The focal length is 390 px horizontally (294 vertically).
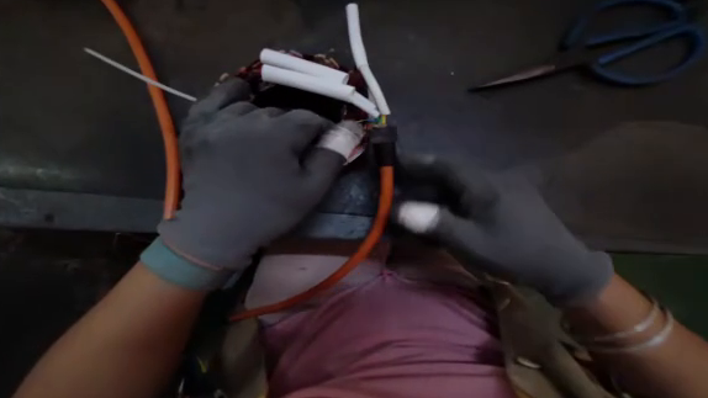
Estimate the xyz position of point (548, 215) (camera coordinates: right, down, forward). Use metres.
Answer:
(0.118, 0.014, 0.235)

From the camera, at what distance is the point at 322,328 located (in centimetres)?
35.3

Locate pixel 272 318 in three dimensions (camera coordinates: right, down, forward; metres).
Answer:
(-0.088, 0.171, 0.403)

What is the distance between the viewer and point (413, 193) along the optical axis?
11.51 inches

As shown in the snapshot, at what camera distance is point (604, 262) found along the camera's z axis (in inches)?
9.26

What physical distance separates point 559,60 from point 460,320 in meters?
0.310

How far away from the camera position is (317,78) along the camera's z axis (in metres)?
0.254

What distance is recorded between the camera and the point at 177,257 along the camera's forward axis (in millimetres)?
216

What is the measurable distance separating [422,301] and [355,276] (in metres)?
0.092

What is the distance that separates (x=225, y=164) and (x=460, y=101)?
214 millimetres

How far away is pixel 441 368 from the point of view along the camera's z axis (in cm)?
25.0

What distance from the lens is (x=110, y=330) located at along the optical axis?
213 mm

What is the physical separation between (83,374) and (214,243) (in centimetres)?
12.5

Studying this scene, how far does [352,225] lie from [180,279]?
14.3 cm

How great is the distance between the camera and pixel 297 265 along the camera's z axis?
1.386 ft

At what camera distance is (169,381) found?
0.771 ft

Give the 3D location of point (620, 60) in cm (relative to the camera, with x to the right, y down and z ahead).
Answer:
(21.9, -15.0, 33.4)

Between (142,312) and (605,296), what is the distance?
280 mm
